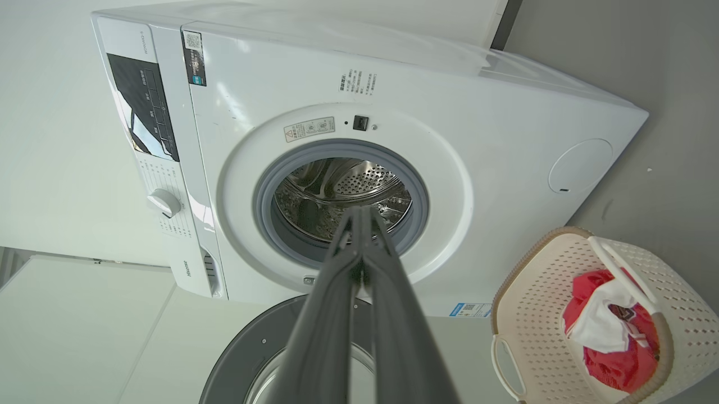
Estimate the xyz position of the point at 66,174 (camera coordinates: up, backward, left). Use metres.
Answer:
(0.112, -1.098, 1.199)

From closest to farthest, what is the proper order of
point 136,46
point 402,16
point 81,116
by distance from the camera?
point 136,46
point 402,16
point 81,116

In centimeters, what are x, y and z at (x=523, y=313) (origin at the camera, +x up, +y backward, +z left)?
(-23.5, -57.4, -34.9)

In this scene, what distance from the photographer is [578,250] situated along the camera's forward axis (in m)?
0.471

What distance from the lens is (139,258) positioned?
1.394 m

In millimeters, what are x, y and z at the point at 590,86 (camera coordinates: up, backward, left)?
(225, -527, -459)

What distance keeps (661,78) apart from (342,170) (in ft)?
2.445

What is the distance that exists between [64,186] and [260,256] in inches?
45.84

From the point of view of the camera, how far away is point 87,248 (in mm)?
1361

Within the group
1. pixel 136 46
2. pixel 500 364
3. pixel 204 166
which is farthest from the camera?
pixel 500 364

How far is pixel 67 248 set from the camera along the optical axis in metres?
1.363

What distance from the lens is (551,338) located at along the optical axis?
0.555 metres

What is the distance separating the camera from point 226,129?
414 millimetres

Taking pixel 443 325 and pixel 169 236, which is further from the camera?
pixel 443 325

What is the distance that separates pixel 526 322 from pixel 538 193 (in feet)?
0.903

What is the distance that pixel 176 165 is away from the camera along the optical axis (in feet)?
1.504

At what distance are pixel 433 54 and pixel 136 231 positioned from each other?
1480 mm

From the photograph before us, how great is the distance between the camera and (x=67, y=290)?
119.3 centimetres

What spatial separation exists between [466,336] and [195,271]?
2.825ft

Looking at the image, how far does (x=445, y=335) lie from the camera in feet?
3.596

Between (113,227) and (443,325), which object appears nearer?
(443,325)

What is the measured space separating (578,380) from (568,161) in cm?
40.1

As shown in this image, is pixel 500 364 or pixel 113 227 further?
pixel 113 227
